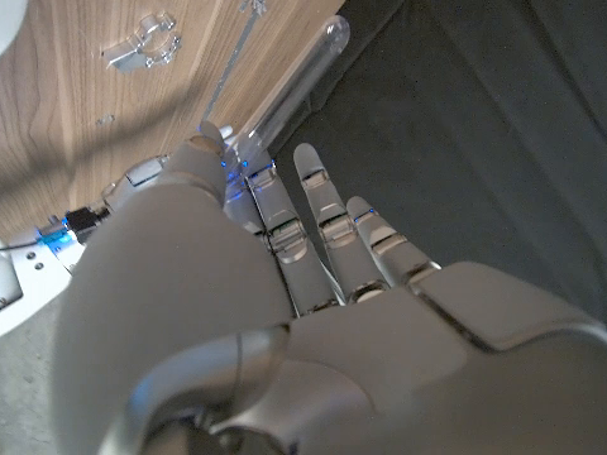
Question: What is the range offset of pixel <493, 218> behind pixel <57, 66> in cm? No need to be exact. Spell it out.
Answer: thirty-seven centimetres

Question: Using depth, how far is pixel <493, 218> from pixel <199, 39> in cm? No need to be exact. Spell it out.
Answer: sixty-two centimetres

Question: Is pixel <103, 29> less than 16 centimetres from the camera?
Answer: no

